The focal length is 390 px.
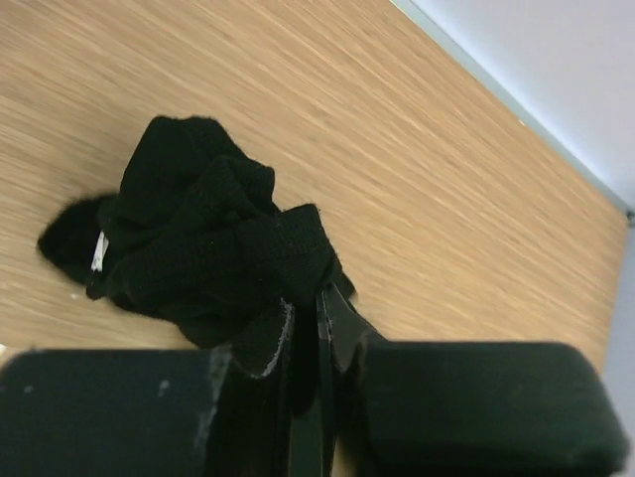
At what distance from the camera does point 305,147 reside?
14.34 inches

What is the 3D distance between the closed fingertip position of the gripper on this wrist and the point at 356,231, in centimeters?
24.7

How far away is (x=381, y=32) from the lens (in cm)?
41.2

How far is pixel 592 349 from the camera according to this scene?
61.0cm

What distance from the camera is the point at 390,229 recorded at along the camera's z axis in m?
0.41

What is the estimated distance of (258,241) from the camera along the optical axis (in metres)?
0.12

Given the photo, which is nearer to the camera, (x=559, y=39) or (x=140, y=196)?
(x=140, y=196)

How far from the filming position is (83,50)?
0.28 metres

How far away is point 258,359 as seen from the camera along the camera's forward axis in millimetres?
75

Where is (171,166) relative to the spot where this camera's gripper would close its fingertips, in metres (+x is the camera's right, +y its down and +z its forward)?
(-0.054, -0.047, 0.002)

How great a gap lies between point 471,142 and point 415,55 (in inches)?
4.99

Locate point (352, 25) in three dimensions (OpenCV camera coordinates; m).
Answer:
(0.035, -0.219, 0.394)

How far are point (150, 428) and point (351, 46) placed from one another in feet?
1.39

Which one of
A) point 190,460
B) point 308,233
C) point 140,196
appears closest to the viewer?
point 190,460

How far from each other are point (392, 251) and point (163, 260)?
1.028ft

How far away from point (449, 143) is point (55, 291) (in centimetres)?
41.7

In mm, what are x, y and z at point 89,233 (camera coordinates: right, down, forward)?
(-160, -5, 270)

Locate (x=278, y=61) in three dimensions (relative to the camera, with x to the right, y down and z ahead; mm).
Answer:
(-37, -163, 352)

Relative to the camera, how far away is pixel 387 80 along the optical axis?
0.41m

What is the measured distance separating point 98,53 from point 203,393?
1.068 ft

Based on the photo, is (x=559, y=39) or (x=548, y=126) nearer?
(x=559, y=39)

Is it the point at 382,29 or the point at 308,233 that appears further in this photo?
the point at 382,29

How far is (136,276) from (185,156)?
5.0cm

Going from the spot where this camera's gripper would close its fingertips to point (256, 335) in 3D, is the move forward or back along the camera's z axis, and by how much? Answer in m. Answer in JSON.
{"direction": "back", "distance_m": 0.058}

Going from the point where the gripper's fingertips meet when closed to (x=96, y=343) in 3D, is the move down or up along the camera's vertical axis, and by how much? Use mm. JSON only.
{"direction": "down", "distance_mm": 55}

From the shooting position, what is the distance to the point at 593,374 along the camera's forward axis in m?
0.03

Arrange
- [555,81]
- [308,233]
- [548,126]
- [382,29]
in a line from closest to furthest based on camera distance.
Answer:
[308,233], [382,29], [555,81], [548,126]
